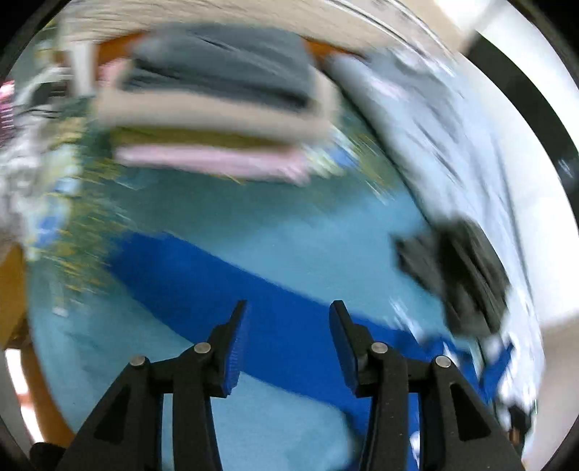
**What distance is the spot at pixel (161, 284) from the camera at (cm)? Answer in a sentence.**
The spot at pixel (161, 284) has a depth from the camera of 22.4 centimeters.

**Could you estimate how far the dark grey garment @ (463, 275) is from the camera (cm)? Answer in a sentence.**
The z-distance from the camera to the dark grey garment @ (463, 275) is 34.6 centimeters.

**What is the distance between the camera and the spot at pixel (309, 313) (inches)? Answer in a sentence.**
From the lens, the spot at pixel (309, 313) is about 10.6 inches away.

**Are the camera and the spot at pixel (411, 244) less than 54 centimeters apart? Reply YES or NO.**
YES.

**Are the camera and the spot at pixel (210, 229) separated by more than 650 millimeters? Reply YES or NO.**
NO.

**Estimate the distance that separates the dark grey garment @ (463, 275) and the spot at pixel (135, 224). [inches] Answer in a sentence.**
The straight-line distance between the dark grey garment @ (463, 275) and the spot at pixel (135, 224) is 22.4 inches.

